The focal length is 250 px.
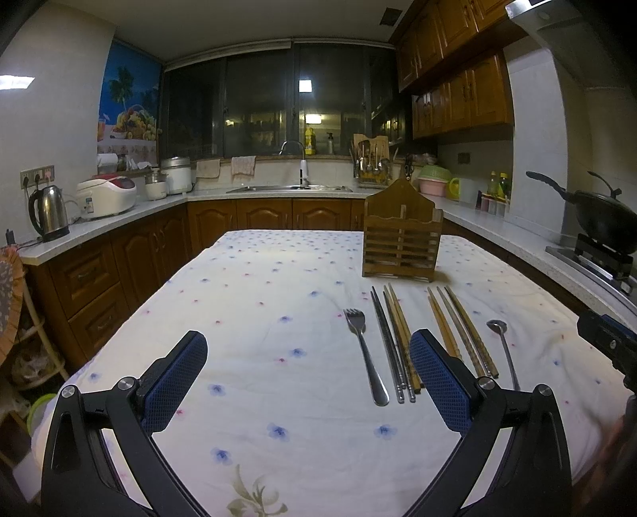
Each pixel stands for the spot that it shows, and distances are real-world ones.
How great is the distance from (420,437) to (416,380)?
0.226 ft

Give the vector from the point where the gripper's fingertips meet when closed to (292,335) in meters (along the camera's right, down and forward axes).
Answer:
(-0.017, 0.055, 0.158)

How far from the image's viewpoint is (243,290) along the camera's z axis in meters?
0.394

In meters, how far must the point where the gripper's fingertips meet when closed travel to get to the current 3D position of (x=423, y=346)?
0.063

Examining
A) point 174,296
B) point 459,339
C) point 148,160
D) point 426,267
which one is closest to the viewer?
point 459,339

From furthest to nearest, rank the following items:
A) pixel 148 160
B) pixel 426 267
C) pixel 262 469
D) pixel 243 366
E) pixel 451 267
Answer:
pixel 148 160 > pixel 451 267 > pixel 426 267 > pixel 243 366 > pixel 262 469

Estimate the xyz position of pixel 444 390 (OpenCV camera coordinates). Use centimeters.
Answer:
(5.0, 4.7, 7.0)

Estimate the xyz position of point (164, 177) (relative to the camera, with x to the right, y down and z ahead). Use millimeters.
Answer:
(-1008, -591, 1458)

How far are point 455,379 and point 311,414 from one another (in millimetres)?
155

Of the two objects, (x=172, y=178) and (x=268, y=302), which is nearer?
(x=268, y=302)

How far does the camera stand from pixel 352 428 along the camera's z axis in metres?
0.167

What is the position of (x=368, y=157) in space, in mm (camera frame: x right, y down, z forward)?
(446, -747, 1622)

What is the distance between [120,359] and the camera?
8.33 inches

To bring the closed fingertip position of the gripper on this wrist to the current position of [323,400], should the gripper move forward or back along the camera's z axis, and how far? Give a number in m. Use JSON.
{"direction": "forward", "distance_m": 0.067}

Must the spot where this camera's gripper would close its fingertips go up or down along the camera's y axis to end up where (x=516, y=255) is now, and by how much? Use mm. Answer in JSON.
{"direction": "up", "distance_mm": 51}

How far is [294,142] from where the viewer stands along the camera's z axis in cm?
183.2

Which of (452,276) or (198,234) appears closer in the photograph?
(452,276)

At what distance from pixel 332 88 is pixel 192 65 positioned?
1.442 metres

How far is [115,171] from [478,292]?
2017mm

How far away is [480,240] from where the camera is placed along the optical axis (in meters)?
0.670

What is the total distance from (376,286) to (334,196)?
1.080 m

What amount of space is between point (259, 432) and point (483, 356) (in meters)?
0.260

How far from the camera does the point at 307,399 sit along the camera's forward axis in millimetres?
200

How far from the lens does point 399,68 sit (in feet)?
4.936

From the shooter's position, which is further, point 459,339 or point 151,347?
point 459,339

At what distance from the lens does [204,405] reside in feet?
0.595

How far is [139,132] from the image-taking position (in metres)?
1.557
